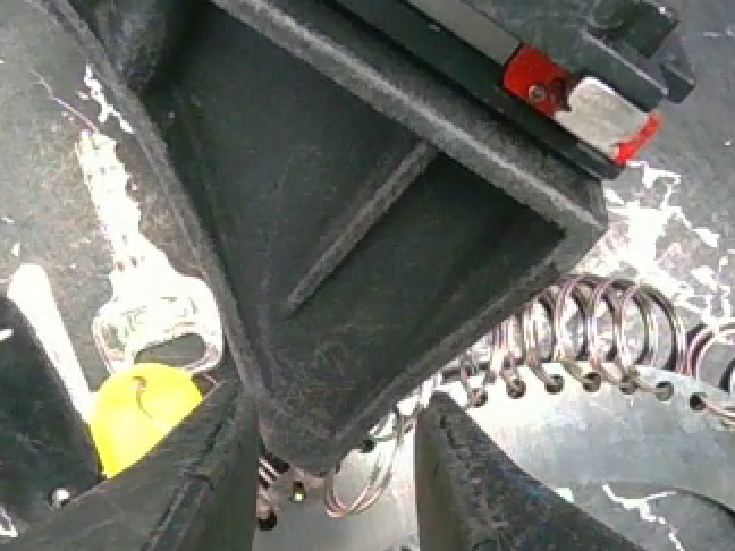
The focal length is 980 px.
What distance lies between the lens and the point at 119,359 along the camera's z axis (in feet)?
0.637

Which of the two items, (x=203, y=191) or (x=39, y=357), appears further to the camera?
(x=39, y=357)

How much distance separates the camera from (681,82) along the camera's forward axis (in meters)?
0.119

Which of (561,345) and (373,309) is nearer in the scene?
(373,309)

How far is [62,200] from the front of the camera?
0.193 meters

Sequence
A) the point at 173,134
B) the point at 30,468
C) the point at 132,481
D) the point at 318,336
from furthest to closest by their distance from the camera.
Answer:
1. the point at 30,468
2. the point at 318,336
3. the point at 173,134
4. the point at 132,481

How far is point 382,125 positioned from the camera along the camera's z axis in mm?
132

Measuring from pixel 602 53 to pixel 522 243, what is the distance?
0.032 meters

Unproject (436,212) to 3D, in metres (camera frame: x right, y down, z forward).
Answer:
(0.010, -0.009, 0.137)

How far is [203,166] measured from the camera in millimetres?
142

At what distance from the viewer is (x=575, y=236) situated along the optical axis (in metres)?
0.121

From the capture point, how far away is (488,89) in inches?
4.64

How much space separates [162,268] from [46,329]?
0.026 metres

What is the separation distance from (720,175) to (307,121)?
116mm

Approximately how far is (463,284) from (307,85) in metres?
0.036

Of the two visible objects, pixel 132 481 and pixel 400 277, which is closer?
pixel 132 481

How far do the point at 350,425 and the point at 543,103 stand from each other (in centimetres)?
6.8

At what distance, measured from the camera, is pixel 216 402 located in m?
0.133

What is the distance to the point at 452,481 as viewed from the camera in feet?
0.338

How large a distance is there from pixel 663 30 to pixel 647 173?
0.104 m

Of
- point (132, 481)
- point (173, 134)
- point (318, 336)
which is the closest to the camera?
point (132, 481)

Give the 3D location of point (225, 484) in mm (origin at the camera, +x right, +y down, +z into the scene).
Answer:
(-16, 24, 110)

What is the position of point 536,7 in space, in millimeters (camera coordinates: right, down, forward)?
(18, -28, 105)
